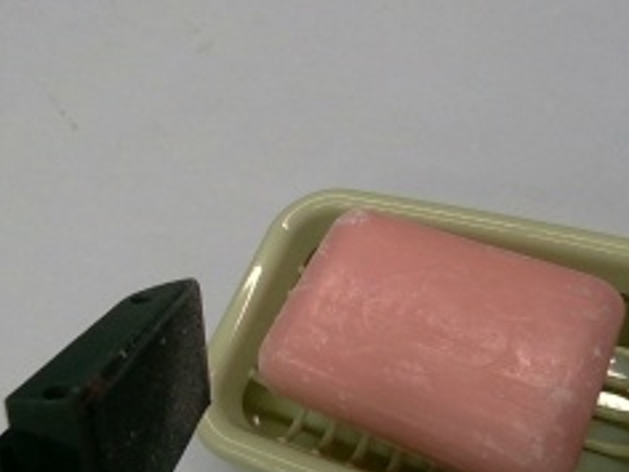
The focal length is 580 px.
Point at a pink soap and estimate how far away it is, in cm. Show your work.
Pixel: (438, 340)
Endpoints: (288, 300), (594, 402)
Size in the image = √((594 - 288)² + (402 - 300)²) = 323 px
Actual size ≈ 7.4 cm
Depth = focal length × actual size / size in the image = 580 × 7.4 / 323 = 13.3 cm
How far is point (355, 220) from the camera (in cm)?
15.0
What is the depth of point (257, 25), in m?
0.273
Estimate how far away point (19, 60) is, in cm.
29.1
